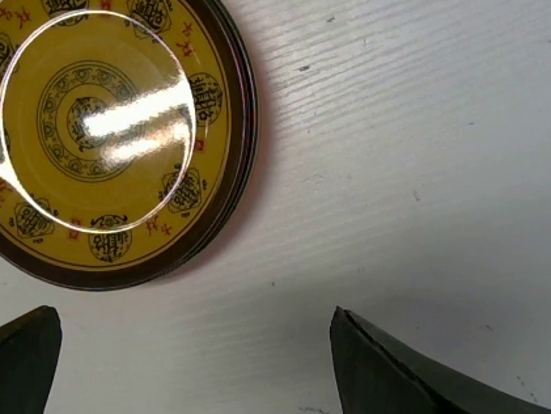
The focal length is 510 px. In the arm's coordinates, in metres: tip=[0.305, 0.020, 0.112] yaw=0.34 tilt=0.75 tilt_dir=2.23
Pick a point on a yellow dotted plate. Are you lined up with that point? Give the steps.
Yellow dotted plate: pixel (94, 92)
Where the gripper would land, going straight down: (263, 261)
Offset right in the picture ≈ -0.077 m
Offset up in the picture ≈ 0.078 m
Picture right, in the arm's axes = (cos(yaw), sin(yaw)) = (cos(0.34), sin(0.34)) = (0.943, 0.333)
Picture up, in the arm's axes = (-sin(yaw), cos(yaw)) = (-0.333, 0.943)
Move = offset right × picture right + offset up × picture up = -0.077 × (0.943, 0.333) + 0.078 × (-0.333, 0.943) = (-0.099, 0.048) m
Target = tip + move = (0.305, 0.020) + (-0.099, 0.048) = (0.206, 0.068) m
Length of the move = √((-0.099)² + 0.048²) = 0.110 m
Lined up (within 0.02 m)? 0.110 ≥ 0.02, so no
